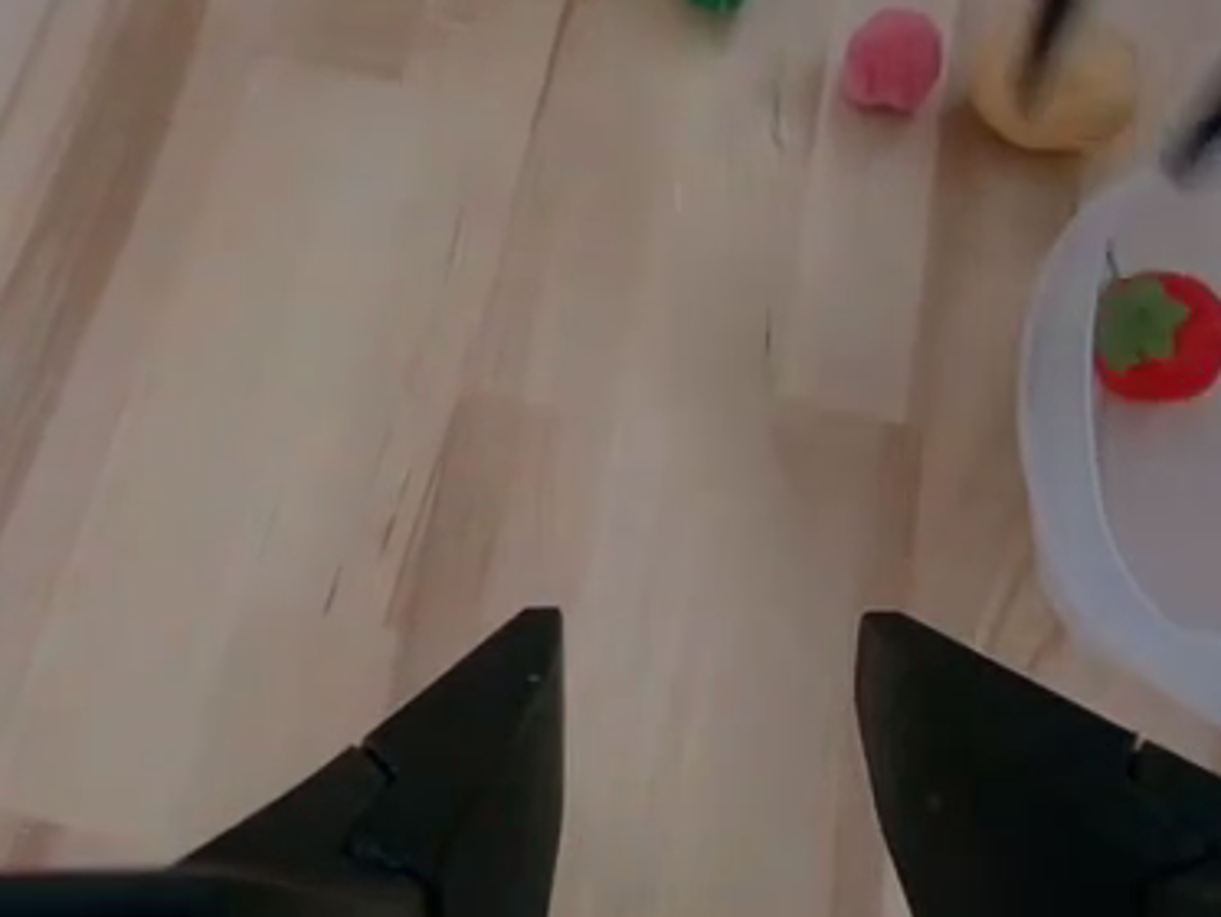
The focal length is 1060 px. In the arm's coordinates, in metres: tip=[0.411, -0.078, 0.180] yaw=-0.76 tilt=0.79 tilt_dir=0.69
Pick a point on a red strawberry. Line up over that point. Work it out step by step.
Red strawberry: pixel (1160, 335)
Spot straight below the gripper: (574, 851)
Error right in the picture: about 0.165 m
Error up in the picture: about 0.140 m
Picture right, in the arm's axes = (cos(yaw), sin(yaw)) = (cos(-0.76), sin(-0.76)) = (0.725, -0.689)
Picture up, in the arm's axes = (-sin(yaw), cos(yaw)) = (0.689, 0.725)
Move = error right * picture right + error up * picture up = 0.165 * (0.725, -0.689) + 0.140 * (0.689, 0.725) = (0.216, -0.012) m
New position = tip + move = (0.411, -0.078) + (0.216, -0.012) = (0.627, -0.090) m
Length of the move = sqrt(0.216^2 + (-0.012)^2) = 0.216 m
Lined up to begin with (within 0.02 m)? 0.216 >= 0.02, so no
